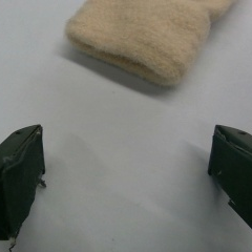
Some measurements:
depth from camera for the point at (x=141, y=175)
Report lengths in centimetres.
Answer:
10.5 centimetres
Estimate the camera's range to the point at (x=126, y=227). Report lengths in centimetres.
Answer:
9.4 centimetres
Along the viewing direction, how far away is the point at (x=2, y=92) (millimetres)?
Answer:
121 millimetres
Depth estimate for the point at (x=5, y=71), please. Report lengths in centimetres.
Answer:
12.8 centimetres
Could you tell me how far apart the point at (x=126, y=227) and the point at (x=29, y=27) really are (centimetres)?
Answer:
13.7 centimetres
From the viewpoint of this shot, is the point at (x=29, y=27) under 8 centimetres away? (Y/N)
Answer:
N
